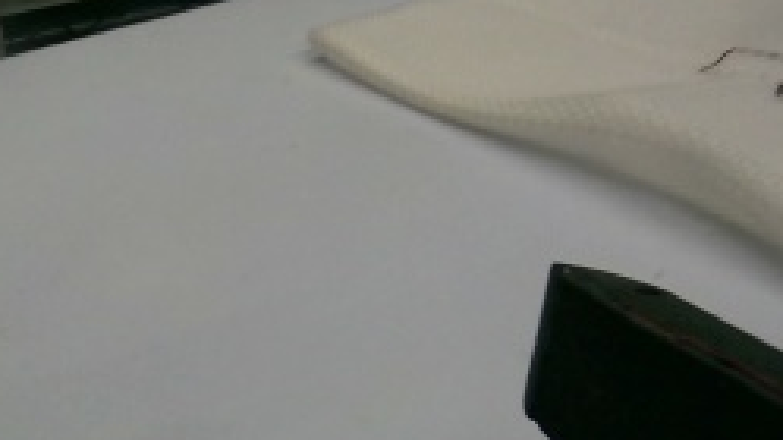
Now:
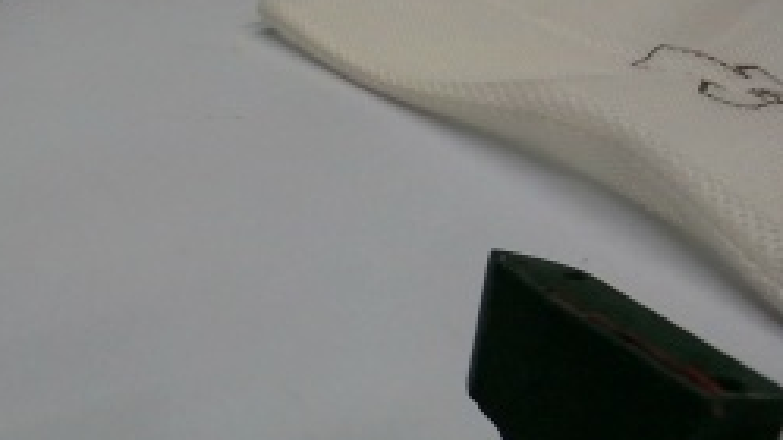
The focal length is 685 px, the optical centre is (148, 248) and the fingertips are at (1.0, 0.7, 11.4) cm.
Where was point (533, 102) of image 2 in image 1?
[594, 116]
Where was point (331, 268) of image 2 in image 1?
[392, 292]
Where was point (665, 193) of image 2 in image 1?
[742, 202]
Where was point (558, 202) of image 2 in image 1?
[627, 216]
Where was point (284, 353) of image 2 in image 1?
[342, 379]
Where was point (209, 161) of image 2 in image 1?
[264, 190]
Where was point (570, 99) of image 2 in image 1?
[634, 111]
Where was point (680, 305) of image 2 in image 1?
[772, 323]
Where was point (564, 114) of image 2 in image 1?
[628, 127]
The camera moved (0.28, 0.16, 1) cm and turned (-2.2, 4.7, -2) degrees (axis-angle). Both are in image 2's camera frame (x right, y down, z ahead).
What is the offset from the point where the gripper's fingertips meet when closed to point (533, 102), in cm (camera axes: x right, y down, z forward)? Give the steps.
Match in image 1: (594, 116)
Lens distortion: small
Without the rotation = (594, 116) rotated by (2.2, -4.7, 2) degrees = (525, 110)
Shift in x = 525 - 533 = -8 px, too small to triangulate
Depth by eye ≈ 29.6 cm
Right of the camera ≈ 16.8 cm
Down from the camera ≈ -6.4 cm
From the fingertips = (right, down, depth) - fingertips = (16.8, -6.4, 29.6) - (1.0, 0.7, 11.4) = (15.8, -7.1, 18.2) cm
If I closed now, would that point be between the fingertips? no
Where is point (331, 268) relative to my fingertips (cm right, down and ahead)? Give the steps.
Match in image 1: (392, 292)
Lens distortion: small
Without the rotation = (392, 292) rotated by (2.2, -4.7, 2) degrees = (329, 272)
Shift in y = 272 - 268 = 4 px, too small to triangulate
Depth by eye ≈ 25.0 cm
Right of the camera = (x - centre x) · depth / focal length = (331 - 148) · 25.0 / 685 = 6.7 cm
Down from the camera = (y - centre y) · depth / focal length = (268 - 248) · 25.0 / 685 = 0.7 cm
From the fingertips = (right, down, depth) - fingertips = (6.7, 0.7, 25.0) - (1.0, 0.7, 11.4) = (5.7, 0.0, 13.6) cm
If I closed now, would that point be between the fingertips? no
